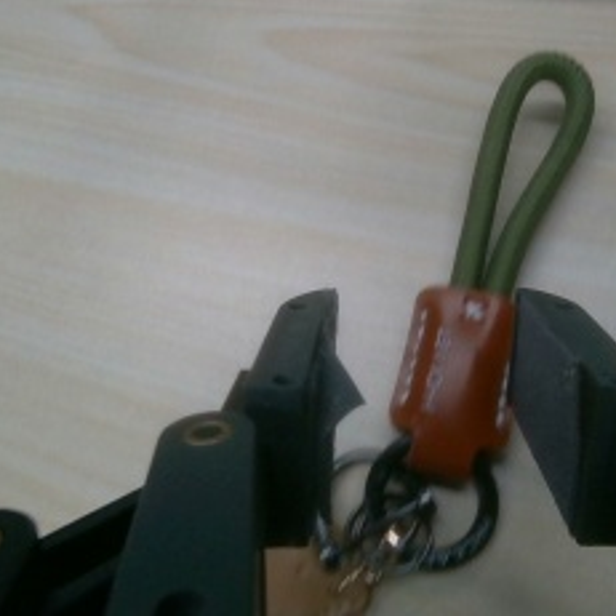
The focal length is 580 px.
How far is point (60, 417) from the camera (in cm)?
15.3
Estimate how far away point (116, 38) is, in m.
0.202
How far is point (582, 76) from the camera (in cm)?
14.7
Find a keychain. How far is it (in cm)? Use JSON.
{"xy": [449, 409], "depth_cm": 12.2}
